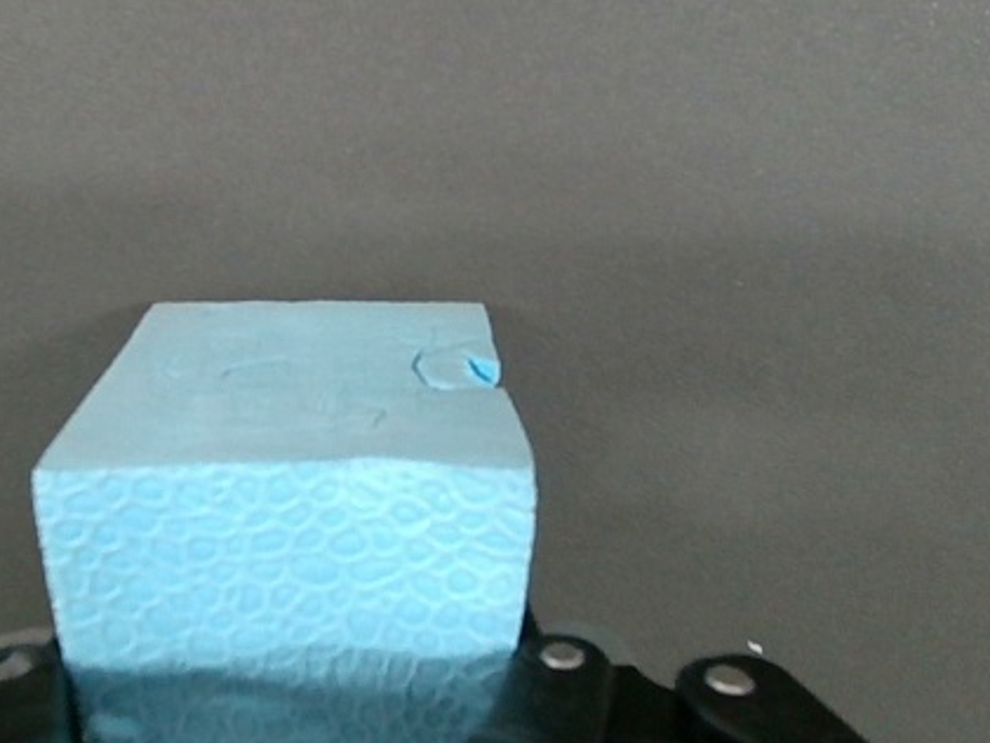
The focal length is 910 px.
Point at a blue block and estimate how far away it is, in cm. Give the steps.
Location: (288, 492)
Edge pixels: (45, 564), (527, 564)
Span in pixels = 527 - 45 = 482 px
Physical span ~ 5.7 cm
Distance from the camera = focal length * physical span / span in pixels = 910 * 5.7 / 482 = 10.8 cm
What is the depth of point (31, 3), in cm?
15.3
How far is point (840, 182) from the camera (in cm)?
16.1
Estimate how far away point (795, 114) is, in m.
0.16
